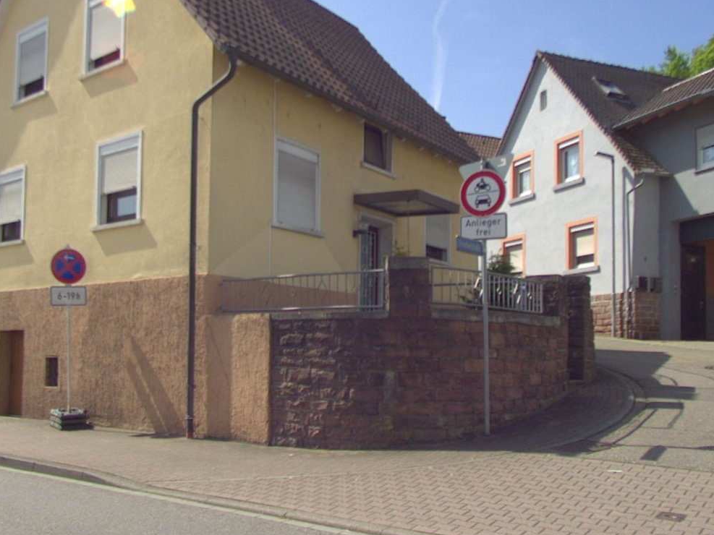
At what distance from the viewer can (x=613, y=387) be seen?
38.9ft

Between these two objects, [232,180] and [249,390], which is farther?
[232,180]

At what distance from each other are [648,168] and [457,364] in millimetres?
14662

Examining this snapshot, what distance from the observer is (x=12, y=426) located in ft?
41.1

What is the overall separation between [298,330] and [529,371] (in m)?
3.01

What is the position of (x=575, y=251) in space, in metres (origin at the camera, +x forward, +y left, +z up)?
(23.51, -6.89, 0.48)

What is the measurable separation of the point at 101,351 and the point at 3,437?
78.0 inches

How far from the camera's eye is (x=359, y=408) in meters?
8.77

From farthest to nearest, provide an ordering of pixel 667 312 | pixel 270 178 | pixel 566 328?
pixel 667 312
pixel 270 178
pixel 566 328

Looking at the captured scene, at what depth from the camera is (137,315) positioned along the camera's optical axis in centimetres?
1127

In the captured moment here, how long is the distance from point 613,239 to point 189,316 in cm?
1517

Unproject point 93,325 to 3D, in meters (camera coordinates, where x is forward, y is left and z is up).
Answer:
(11.93, 4.47, -0.96)

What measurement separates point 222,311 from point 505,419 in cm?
428

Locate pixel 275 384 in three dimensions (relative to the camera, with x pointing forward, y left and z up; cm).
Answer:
(944, 109, -150)

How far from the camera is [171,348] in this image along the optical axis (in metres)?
10.7

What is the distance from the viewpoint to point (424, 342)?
8774mm

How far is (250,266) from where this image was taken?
11098mm

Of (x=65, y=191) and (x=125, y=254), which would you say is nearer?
(x=125, y=254)

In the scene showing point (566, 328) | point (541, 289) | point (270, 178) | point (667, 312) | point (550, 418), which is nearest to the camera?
point (550, 418)

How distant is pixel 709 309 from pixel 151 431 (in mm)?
17095

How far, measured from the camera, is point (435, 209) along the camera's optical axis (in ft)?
52.6

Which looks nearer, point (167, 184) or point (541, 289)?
point (167, 184)

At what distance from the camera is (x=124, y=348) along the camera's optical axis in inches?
449
